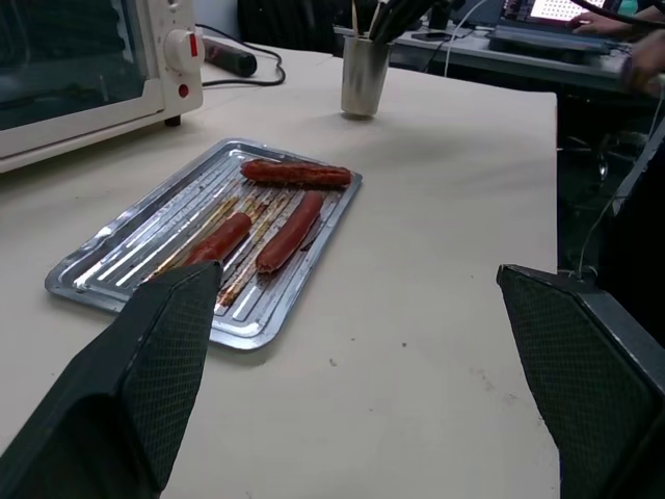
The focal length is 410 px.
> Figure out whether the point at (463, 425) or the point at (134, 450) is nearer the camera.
the point at (134, 450)
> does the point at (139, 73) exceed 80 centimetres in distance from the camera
nope
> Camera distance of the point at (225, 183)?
34.3 centimetres
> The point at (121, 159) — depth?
37.6 centimetres
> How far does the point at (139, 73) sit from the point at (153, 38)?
3.3 centimetres
